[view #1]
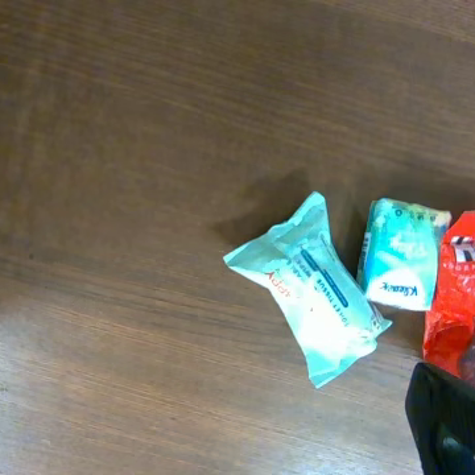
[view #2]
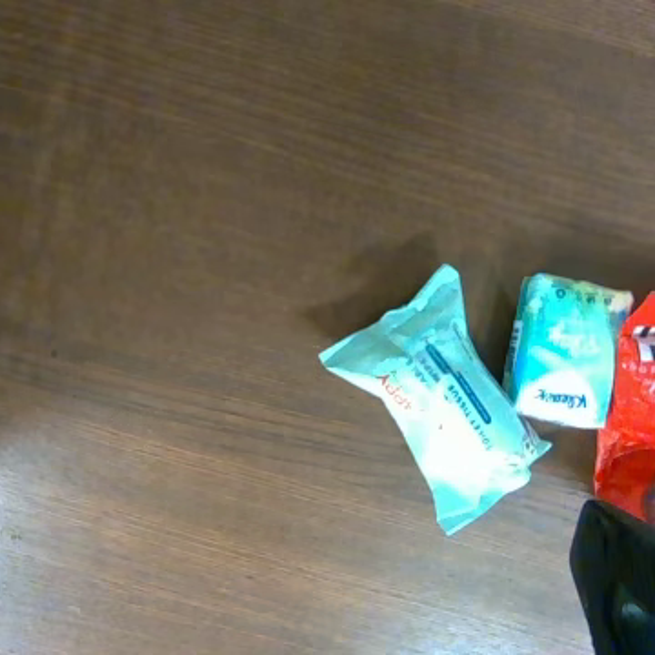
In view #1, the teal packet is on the right.
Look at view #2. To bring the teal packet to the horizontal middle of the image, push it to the left.
